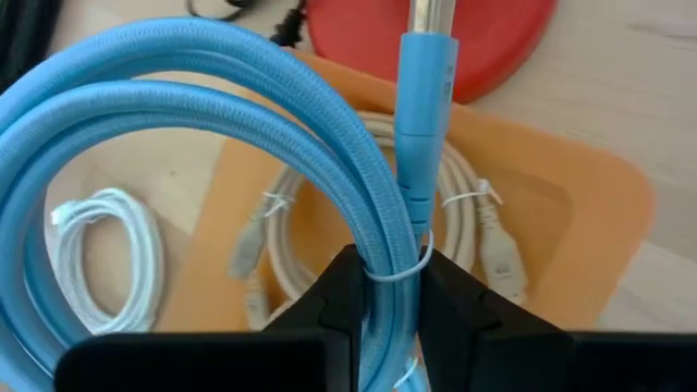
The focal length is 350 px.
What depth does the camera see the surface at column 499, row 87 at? Approximately 203 mm.
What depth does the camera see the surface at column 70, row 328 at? Approximately 111 mm.
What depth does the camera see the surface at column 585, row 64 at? Approximately 186 mm.
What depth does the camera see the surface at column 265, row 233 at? Approximately 222 mm.
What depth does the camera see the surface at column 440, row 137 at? Approximately 95 mm.
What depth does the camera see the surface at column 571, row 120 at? Approximately 188 mm.
